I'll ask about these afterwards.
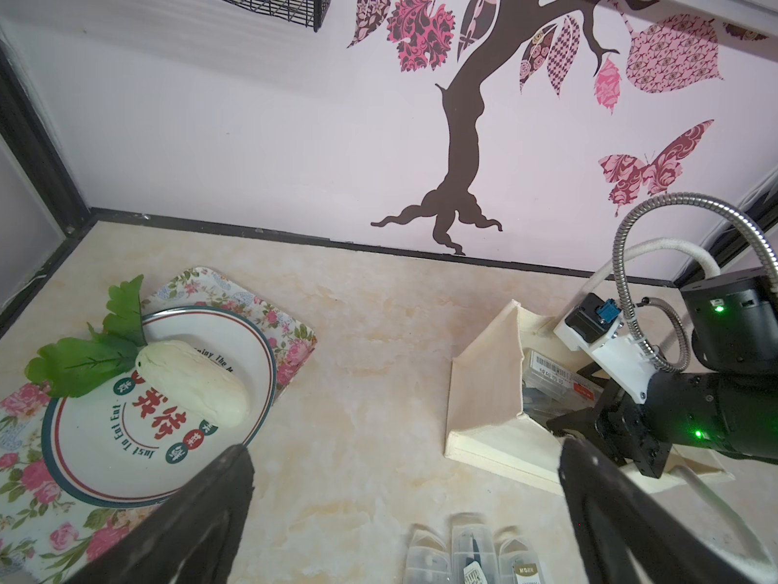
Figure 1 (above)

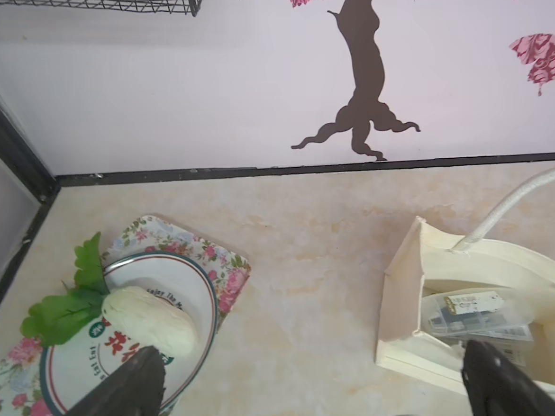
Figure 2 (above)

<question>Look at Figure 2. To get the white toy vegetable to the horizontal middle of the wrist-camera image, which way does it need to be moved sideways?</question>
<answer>right</answer>
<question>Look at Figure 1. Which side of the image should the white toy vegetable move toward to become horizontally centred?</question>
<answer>right</answer>
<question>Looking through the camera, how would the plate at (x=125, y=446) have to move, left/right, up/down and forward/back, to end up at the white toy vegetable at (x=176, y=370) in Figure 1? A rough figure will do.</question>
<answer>4 cm to the right, 7 cm up, 1 cm forward</answer>
